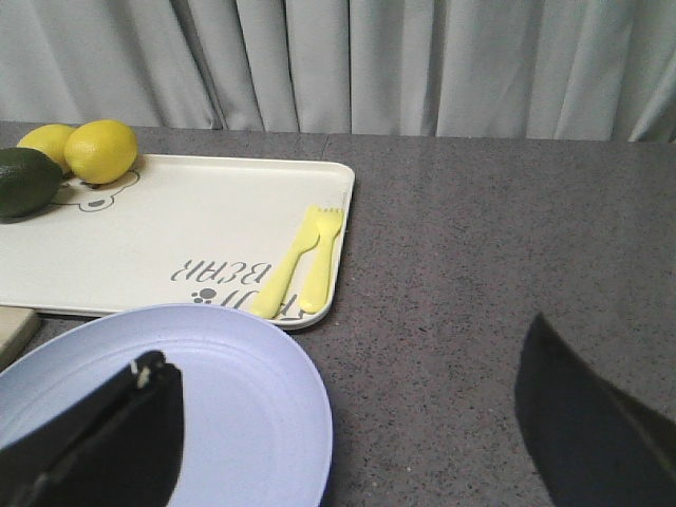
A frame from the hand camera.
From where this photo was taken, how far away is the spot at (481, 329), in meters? about 0.401 meters
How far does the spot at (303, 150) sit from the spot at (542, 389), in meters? about 0.585 meters
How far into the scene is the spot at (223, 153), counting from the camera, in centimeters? about 66.0 centimeters
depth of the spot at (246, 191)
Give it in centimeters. about 57.5 centimeters
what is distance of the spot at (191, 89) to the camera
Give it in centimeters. about 68.4 centimeters
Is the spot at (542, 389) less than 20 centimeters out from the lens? yes
